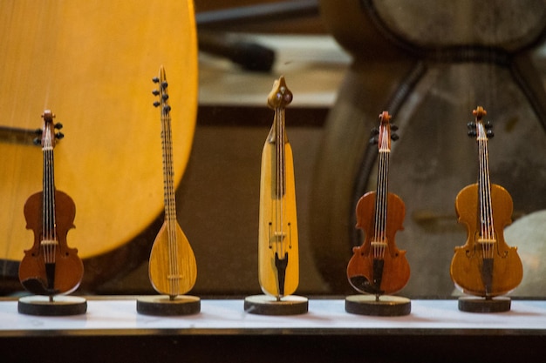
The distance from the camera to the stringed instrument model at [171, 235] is 89.2 cm.
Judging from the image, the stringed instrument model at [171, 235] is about 17.0 cm long.
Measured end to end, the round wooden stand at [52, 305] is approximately 5.0 cm.
